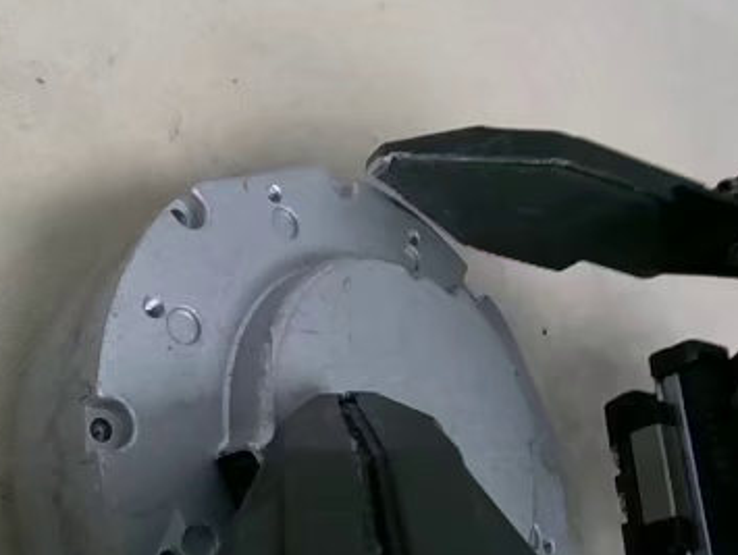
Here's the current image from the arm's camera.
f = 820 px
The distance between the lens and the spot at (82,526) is 3.6 in.
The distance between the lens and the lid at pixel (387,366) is 4.9 in.
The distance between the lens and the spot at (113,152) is 5.3 in.
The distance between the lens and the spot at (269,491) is 2.9 in.
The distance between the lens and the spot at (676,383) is 6.2 in.
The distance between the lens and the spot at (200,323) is 4.3 in.
